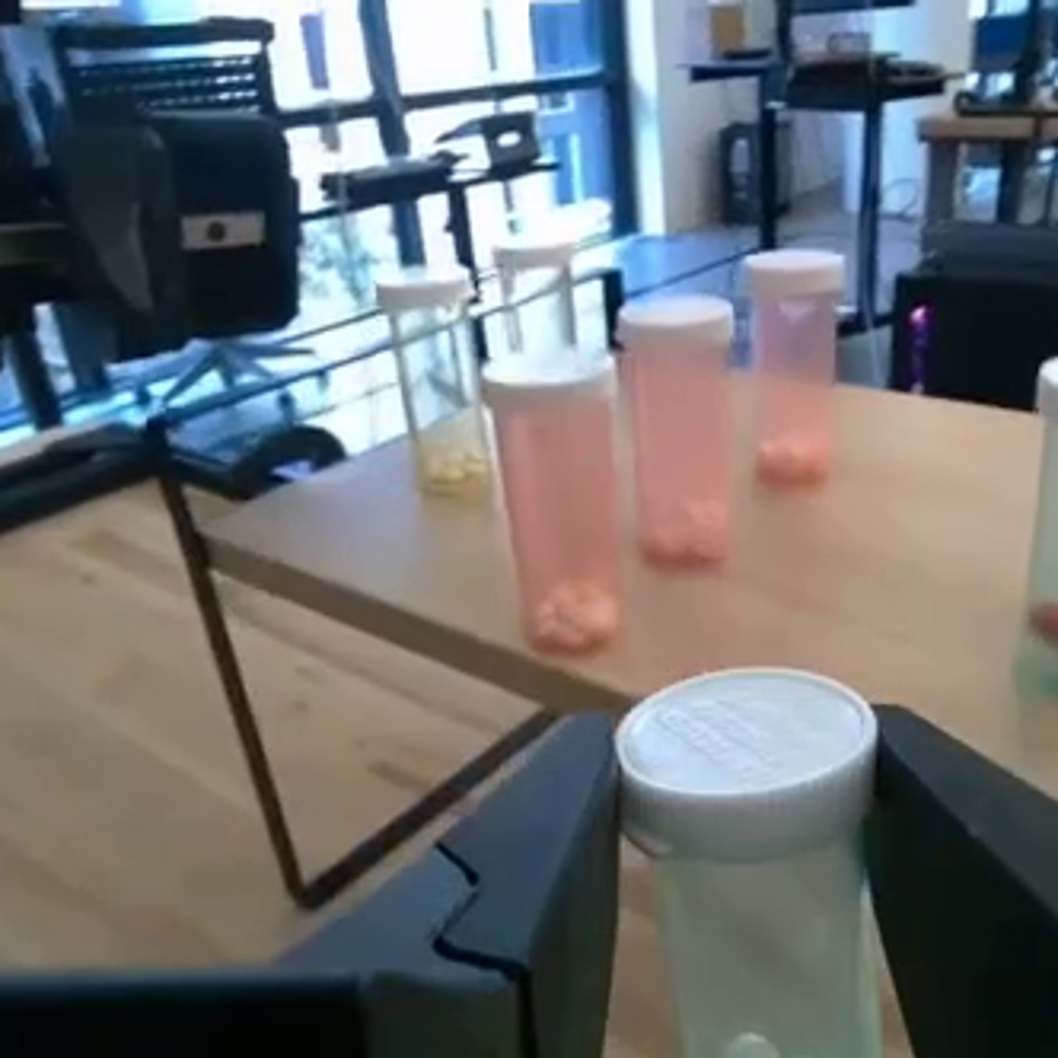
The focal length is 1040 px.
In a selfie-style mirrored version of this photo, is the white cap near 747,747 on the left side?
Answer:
yes
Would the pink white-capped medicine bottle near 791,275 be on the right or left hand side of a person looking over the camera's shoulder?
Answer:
right
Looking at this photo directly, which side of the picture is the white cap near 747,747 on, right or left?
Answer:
right
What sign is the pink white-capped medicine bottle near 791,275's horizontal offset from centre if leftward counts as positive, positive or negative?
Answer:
negative
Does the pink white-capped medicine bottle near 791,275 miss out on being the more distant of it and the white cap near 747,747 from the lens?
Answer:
no
